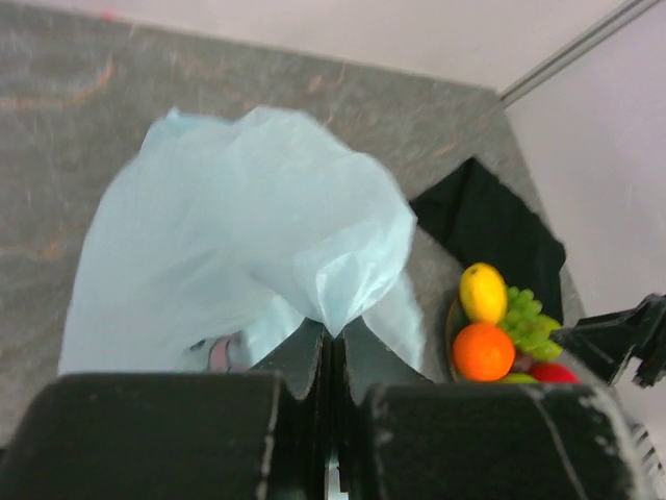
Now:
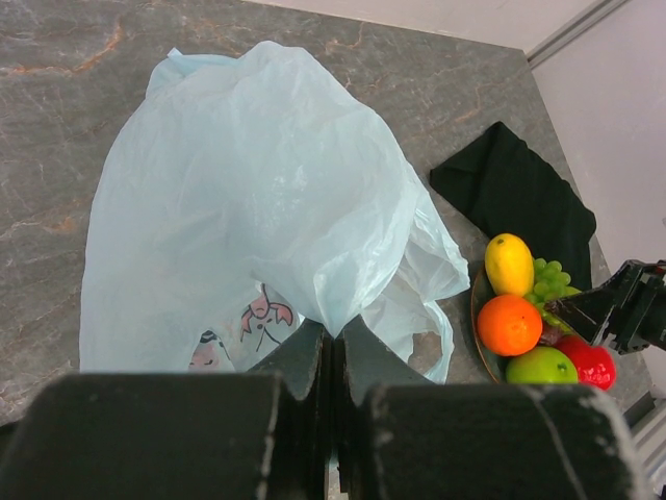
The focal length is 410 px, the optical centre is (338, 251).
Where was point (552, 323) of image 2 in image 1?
[523, 351]
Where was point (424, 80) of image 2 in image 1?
[402, 117]
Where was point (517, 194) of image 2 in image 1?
[491, 225]
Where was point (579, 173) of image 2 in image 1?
[549, 205]
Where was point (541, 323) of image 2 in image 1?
[513, 350]
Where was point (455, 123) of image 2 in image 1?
[432, 157]
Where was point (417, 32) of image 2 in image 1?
[396, 72]
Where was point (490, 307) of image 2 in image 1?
[465, 335]
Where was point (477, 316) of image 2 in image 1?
[452, 343]
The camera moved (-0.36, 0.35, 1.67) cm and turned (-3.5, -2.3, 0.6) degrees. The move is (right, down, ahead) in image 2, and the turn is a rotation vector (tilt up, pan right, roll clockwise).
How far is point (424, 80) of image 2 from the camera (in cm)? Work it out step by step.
Same point in image 1: (402, 117)
Lens distortion: small
Without the rotation = (402, 117) rotated by (3.5, 2.3, -0.6) degrees = (419, 87)
Parallax in y = 87 - 80 = 7 px, too small to triangulate
Depth by eye ≈ 64.0 cm
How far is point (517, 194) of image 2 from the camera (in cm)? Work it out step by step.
Same point in image 1: (491, 225)
Lens distortion: small
Without the rotation = (491, 225) rotated by (3.5, 2.3, -0.6) degrees = (511, 197)
Parallax in x = 511 - 517 = -6 px, too small to triangulate
Depth by eye ≈ 62.6 cm
